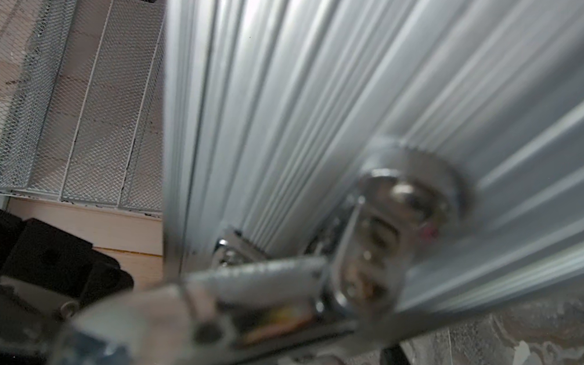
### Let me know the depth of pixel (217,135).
Roughly 7.1 centimetres.

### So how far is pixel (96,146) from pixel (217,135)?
Roughly 60.2 centimetres.

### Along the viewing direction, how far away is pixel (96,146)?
Roughly 60.7 centimetres.

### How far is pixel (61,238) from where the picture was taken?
Roughly 16.4 centimetres.

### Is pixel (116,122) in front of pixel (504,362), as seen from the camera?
No.

